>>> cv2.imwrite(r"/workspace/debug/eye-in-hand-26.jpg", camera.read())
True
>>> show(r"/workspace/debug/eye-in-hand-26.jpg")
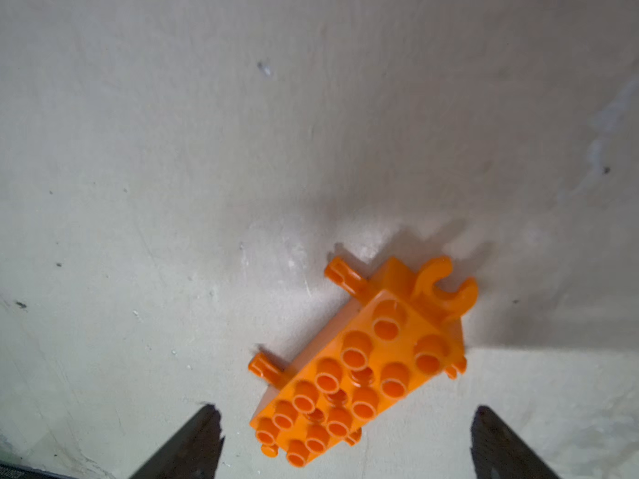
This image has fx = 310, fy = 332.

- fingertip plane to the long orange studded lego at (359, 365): 1.1 cm
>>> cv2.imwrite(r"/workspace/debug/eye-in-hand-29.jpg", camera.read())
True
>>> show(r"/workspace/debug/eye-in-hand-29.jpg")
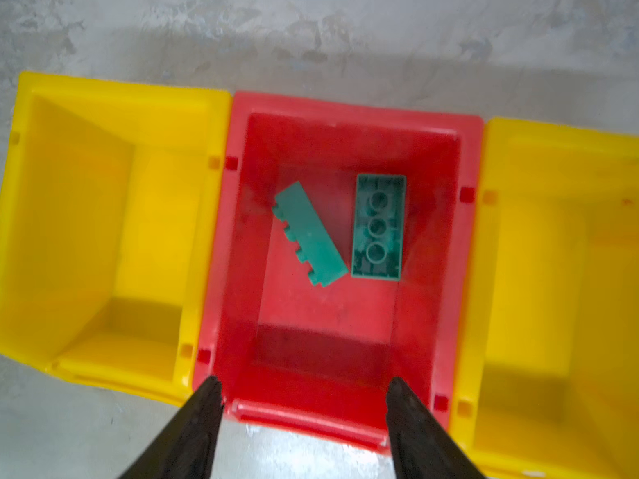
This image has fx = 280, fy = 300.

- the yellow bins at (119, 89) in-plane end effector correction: 9.3 cm left and 8.9 cm up
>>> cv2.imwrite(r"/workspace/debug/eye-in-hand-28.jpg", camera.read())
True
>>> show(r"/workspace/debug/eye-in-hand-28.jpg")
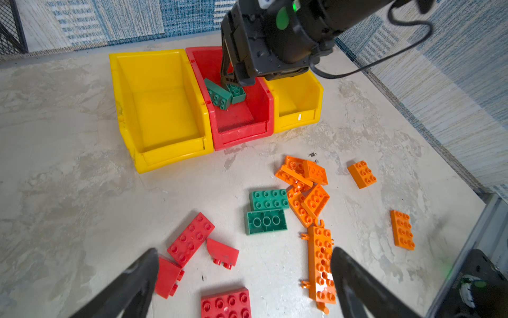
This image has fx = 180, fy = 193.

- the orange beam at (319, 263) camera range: 27.4 cm
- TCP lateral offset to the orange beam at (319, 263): 11.9 cm right
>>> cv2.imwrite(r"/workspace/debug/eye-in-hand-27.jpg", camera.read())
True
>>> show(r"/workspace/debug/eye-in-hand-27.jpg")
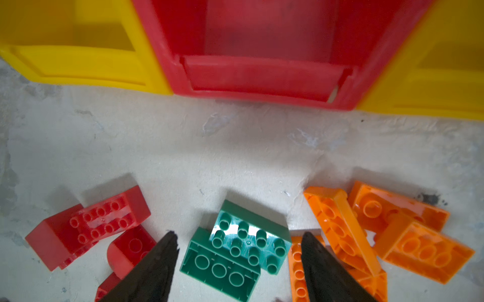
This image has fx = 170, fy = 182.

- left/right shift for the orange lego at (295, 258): 5.1 cm right
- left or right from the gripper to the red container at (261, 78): right
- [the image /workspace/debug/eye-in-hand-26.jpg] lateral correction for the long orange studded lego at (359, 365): 0.5 cm right
